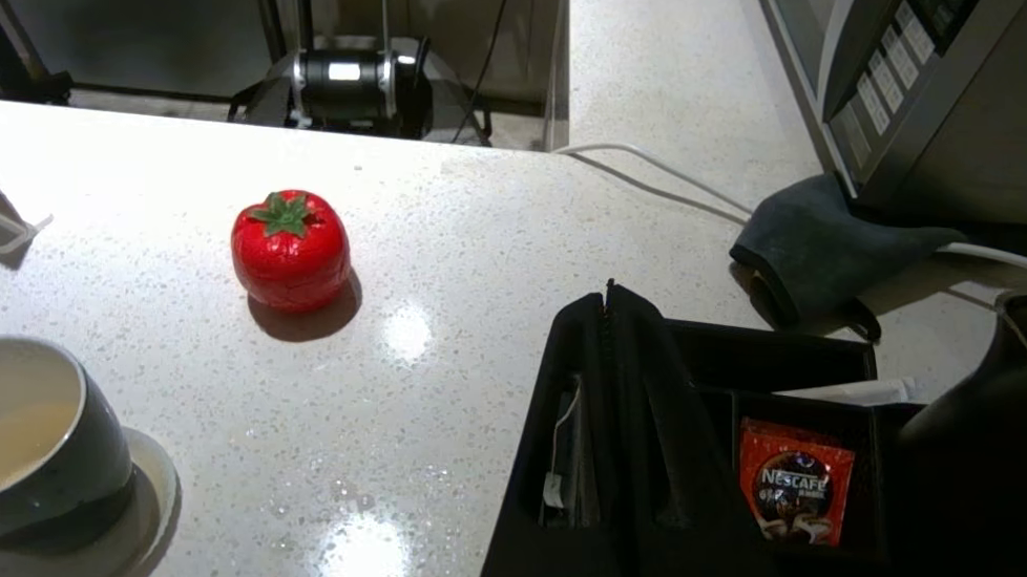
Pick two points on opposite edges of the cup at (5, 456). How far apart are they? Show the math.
Real span ≈ 10.1 cm
Endpoints: (5, 337), (5, 550)
Span in the image = 550 - 337 = 213 px
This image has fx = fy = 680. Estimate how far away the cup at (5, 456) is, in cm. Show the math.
Distance = focal length × real span / span in the image = 680 × 10.1 / 213 = 32.2 cm
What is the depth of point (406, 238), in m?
0.516
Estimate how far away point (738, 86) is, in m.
0.671
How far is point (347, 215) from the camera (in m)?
0.525
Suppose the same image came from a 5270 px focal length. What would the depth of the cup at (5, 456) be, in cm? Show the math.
Distance = focal length × real span / span in the image = 5270 × 10.1 / 213 = 249.9 cm
